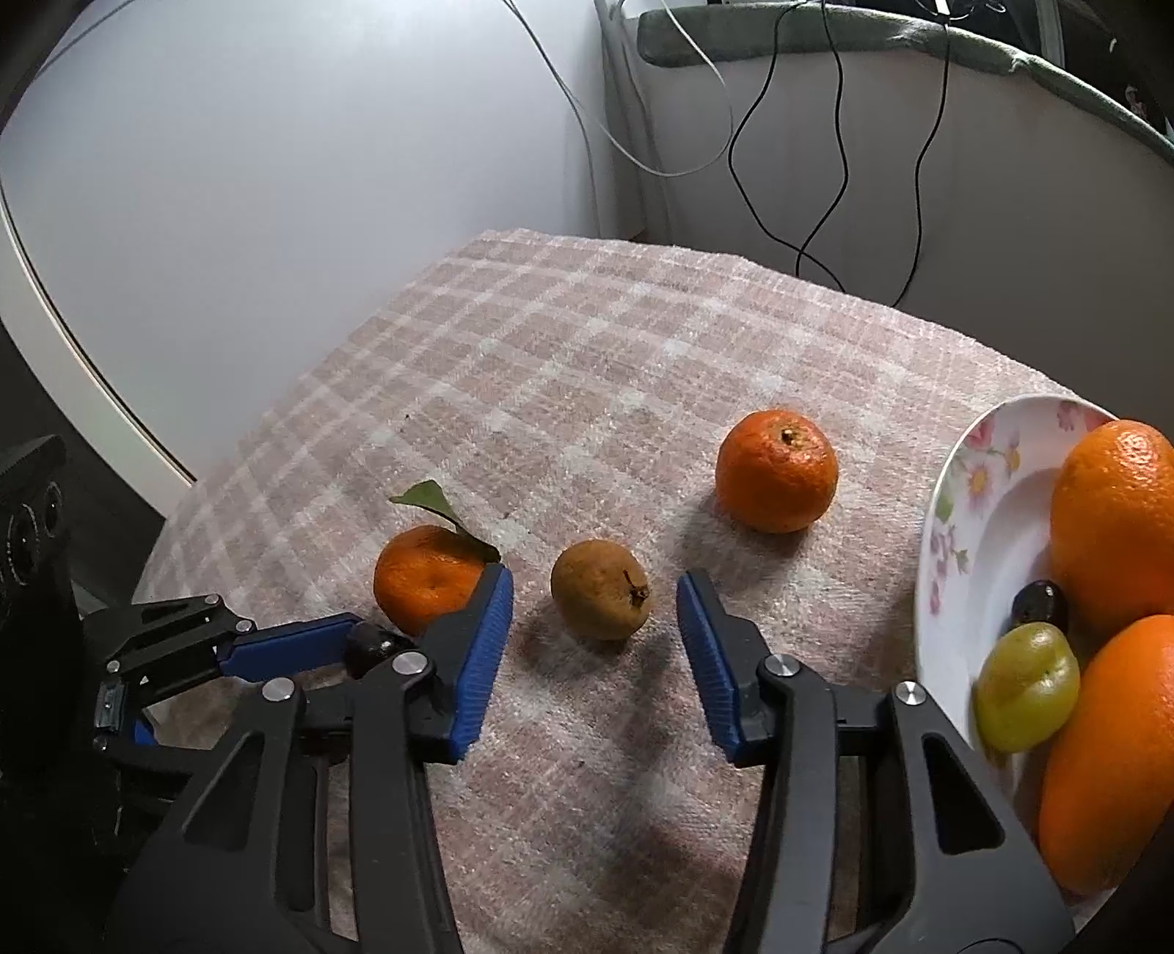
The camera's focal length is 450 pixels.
Operator: When adding a border on one side to centre the floral white plate near (976, 534), which side gets the border, right or left?
Robot: right
Operator: To centre the floral white plate near (976, 534) in view, should the wrist camera pan left or right?
Robot: right
